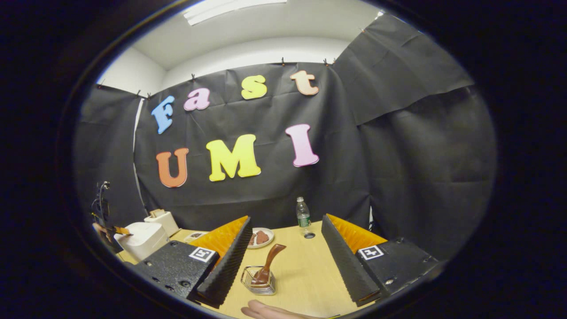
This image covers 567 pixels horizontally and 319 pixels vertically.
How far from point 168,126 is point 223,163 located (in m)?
0.615

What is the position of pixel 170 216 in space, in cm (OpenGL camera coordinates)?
(-71.9, -38.5, -61.7)

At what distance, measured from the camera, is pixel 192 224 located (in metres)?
0.755

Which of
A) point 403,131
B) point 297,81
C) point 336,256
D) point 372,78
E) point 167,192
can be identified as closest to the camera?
point 336,256

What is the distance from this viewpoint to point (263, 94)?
0.904 metres

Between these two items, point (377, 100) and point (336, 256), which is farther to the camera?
point (377, 100)

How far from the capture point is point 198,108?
2.753ft

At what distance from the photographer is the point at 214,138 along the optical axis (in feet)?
2.805

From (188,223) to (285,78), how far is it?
1429mm

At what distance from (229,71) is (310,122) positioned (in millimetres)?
826

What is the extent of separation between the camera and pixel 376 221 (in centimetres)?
78.8

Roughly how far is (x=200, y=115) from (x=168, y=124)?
12.28 inches

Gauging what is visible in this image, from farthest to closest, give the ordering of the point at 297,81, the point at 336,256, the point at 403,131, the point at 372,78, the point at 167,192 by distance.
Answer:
1. the point at 297,81
2. the point at 167,192
3. the point at 372,78
4. the point at 403,131
5. the point at 336,256

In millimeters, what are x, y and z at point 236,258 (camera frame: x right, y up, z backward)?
(-37, -86, -83)

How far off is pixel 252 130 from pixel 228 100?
1.101ft

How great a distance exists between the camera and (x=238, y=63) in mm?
897

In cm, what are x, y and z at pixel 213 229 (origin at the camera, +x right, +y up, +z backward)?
(-48.0, -51.3, -78.1)

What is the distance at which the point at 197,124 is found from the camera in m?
0.841

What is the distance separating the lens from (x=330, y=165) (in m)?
0.894

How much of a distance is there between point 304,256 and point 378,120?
0.893 meters

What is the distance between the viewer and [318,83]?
92.6 centimetres

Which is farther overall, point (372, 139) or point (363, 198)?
point (363, 198)

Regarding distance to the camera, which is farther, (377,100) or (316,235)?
(377,100)
